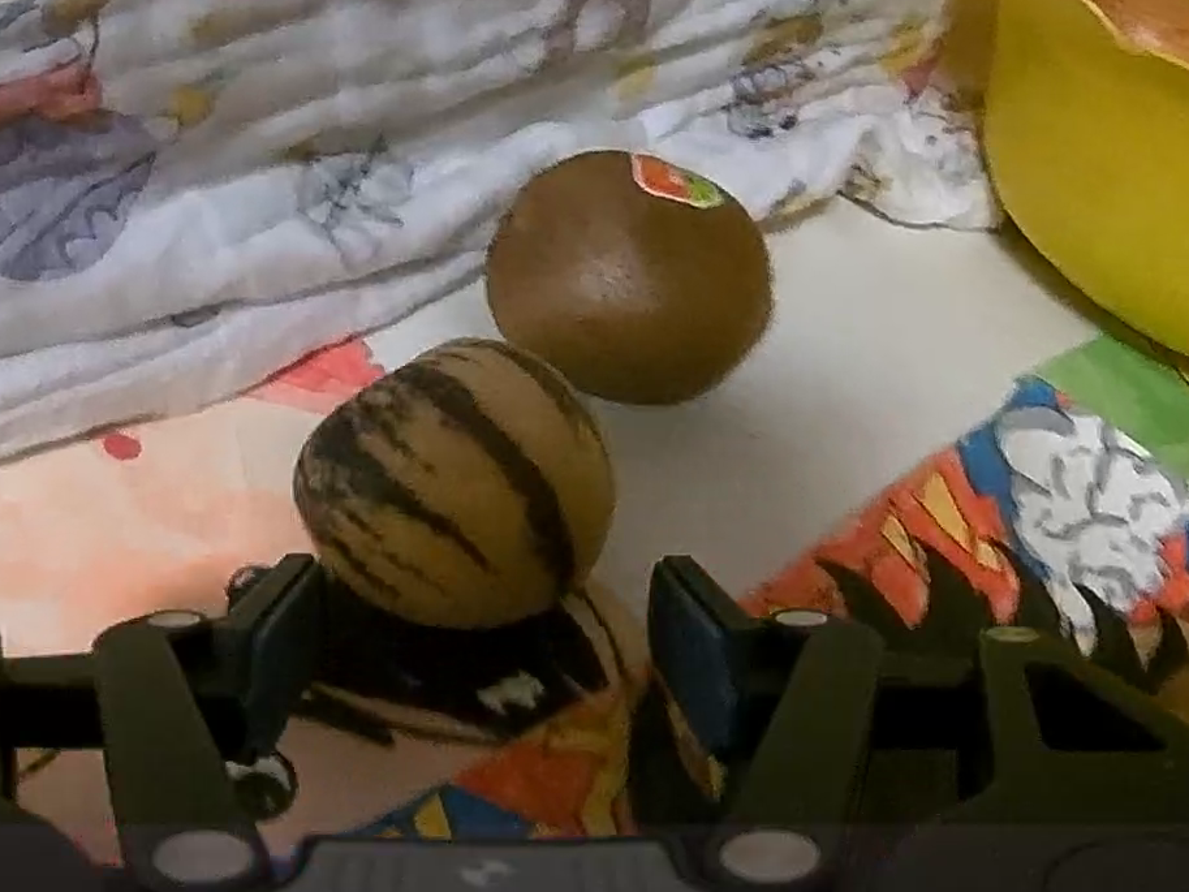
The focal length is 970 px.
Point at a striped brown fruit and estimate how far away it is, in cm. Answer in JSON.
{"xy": [460, 487], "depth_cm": 13.7}
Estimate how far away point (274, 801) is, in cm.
13.7
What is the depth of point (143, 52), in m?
0.15
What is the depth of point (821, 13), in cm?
26.7
